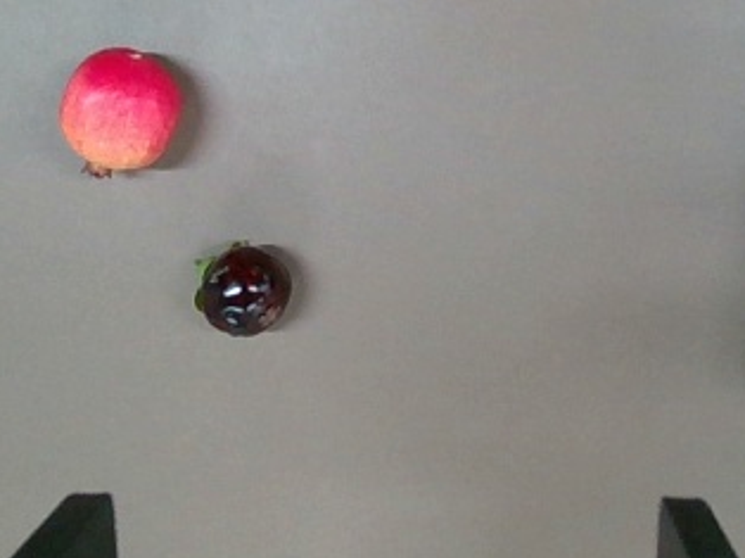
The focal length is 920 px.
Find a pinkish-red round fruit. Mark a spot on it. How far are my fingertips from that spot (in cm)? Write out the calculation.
Where the fingertips would meet: at (386, 545), depth ≈ 16.4 cm
Pinkish-red round fruit: at (122, 103), depth ≈ 57.4 cm
Forward = object depth - fingertip depth = 57.4 - 16.4 = 41.0 cm
Right of the fingertips ≈ -19.1 cm
Down from the fingertips ≈ -12.1 cm
Distance = √(forward² + right² + down²) = √(41.0² + (-19.1)² + (-12.1)²) = 46.8 cm
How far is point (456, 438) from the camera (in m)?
0.661
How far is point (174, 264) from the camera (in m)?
0.656
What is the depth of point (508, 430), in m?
0.659
